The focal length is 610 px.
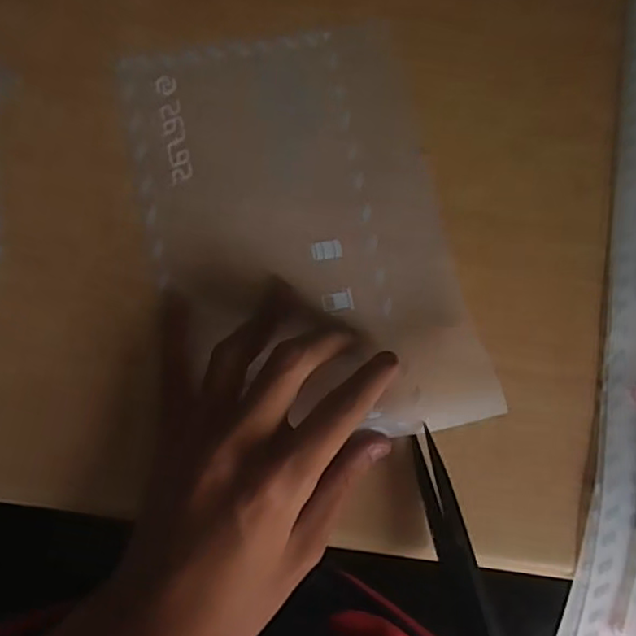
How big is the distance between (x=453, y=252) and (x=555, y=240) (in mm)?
54

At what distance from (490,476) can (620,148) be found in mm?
180

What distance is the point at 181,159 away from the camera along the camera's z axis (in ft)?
0.96

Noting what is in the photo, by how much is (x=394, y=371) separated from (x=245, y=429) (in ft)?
0.25

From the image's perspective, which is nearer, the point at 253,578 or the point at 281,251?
the point at 253,578

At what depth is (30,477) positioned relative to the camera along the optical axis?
10.55 inches

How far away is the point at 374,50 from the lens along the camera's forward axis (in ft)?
1.00

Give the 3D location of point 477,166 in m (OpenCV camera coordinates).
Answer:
(0.080, -0.075, 0.305)

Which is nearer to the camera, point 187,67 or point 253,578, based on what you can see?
point 253,578

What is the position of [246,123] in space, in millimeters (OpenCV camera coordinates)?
(-35, -94, 296)

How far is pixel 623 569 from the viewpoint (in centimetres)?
28.5

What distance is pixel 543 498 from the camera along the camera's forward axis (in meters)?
0.29

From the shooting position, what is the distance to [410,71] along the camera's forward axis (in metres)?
0.30

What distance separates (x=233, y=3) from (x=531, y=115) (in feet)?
0.52

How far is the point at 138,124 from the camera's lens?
0.959 ft

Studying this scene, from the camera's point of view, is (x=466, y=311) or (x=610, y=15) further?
(x=610, y=15)

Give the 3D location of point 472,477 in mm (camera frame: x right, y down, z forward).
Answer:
(71, 73, 282)

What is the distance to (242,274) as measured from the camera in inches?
11.31

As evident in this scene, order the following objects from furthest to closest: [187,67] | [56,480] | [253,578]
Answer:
[187,67]
[56,480]
[253,578]

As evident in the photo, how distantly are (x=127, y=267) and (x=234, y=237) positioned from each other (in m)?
0.05

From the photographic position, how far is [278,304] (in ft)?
0.93

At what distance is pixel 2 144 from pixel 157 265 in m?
0.09

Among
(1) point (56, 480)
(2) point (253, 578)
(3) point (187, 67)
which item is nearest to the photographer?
(2) point (253, 578)
